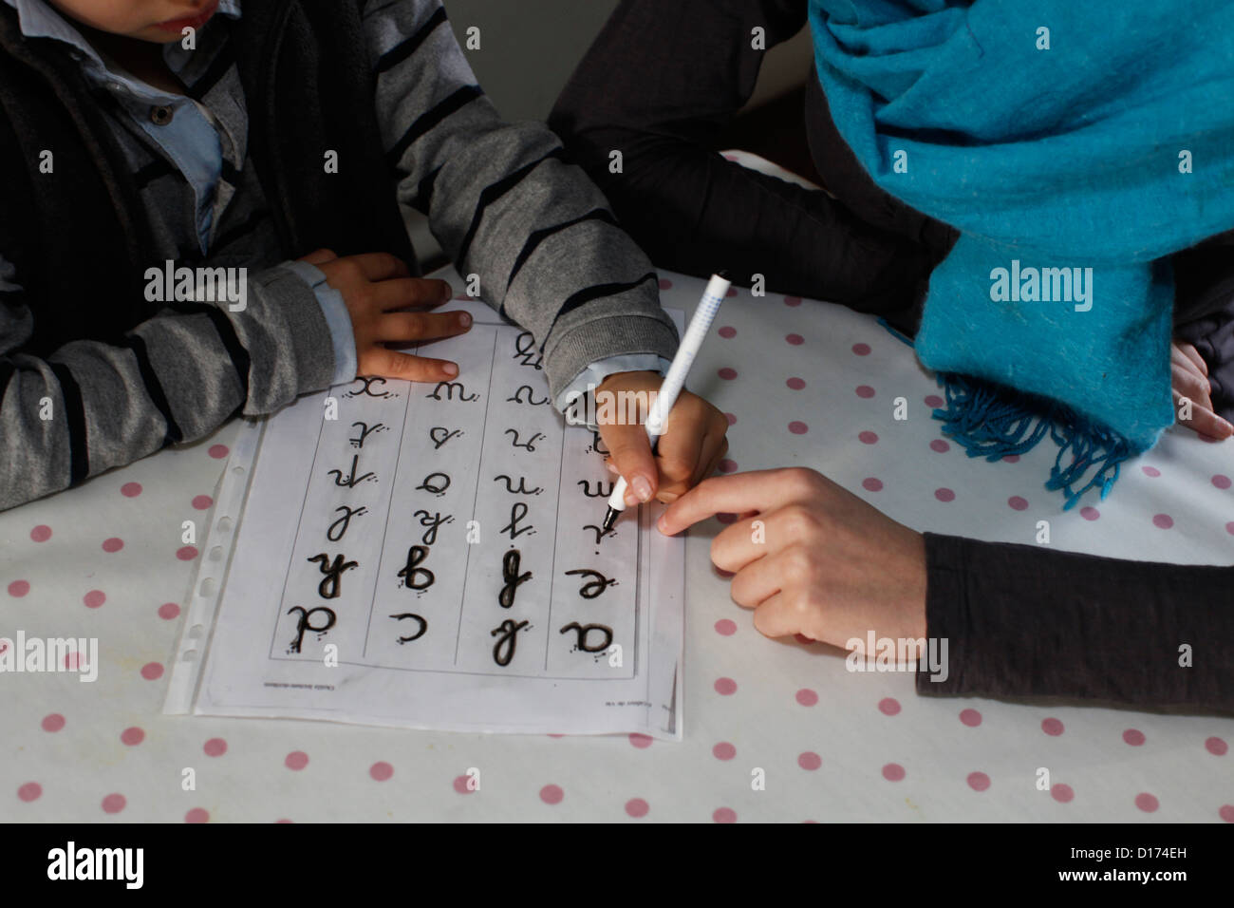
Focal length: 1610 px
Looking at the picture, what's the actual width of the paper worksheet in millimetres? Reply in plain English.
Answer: The paper worksheet has a width of 221 mm.
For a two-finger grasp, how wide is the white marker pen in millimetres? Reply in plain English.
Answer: The white marker pen is approximately 10 mm in width.
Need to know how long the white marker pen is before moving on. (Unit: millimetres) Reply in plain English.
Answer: The span of the white marker pen along its longest direction is 128 mm.
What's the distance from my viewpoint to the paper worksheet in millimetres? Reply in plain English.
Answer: Seen from the camera, the paper worksheet lies at a depth of 744 mm.
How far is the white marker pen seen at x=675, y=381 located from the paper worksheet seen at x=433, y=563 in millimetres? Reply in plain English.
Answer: As the crow flies, the white marker pen seen at x=675, y=381 to the paper worksheet seen at x=433, y=563 is 140 mm.
